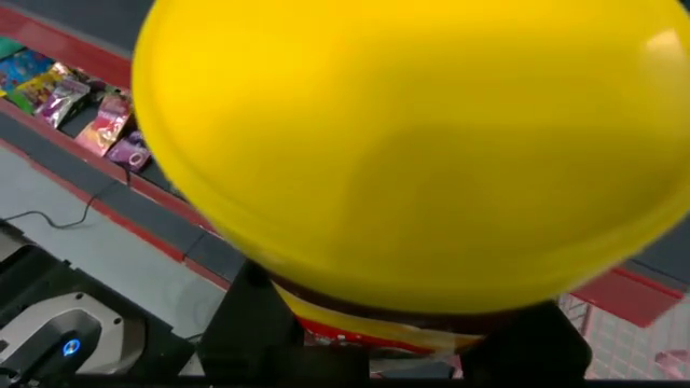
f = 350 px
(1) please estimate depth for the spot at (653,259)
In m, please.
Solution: 0.246 m from the camera.
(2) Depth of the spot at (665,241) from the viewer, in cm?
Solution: Roughly 25.3 cm from the viewpoint.
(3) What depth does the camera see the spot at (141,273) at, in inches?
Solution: The spot at (141,273) sits about 47.8 in away.
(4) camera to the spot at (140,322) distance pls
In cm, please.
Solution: About 39.3 cm.
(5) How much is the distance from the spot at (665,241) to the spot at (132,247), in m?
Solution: I'd say 1.417 m.
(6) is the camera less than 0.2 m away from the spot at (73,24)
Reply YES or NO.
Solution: NO
